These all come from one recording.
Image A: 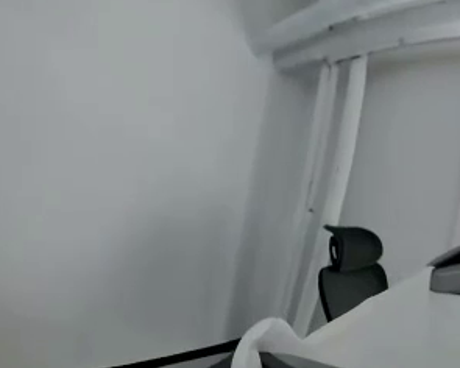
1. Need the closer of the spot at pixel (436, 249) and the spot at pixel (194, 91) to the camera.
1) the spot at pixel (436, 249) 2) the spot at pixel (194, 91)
1) the spot at pixel (436, 249)
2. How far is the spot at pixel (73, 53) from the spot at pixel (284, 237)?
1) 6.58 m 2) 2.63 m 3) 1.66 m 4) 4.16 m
3) 1.66 m
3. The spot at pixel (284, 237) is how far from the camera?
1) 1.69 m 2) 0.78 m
1) 1.69 m
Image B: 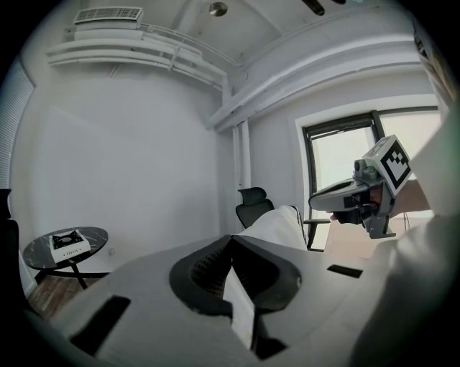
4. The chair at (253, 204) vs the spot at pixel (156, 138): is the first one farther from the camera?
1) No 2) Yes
1) No
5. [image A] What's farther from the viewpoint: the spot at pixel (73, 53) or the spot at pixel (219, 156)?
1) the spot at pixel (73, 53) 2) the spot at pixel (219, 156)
2) the spot at pixel (219, 156)
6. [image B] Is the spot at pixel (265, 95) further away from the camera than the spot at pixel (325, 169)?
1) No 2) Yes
1) No
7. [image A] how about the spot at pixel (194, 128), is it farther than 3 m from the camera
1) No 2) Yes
1) No
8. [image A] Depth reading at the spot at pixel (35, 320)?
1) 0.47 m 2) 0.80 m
2) 0.80 m
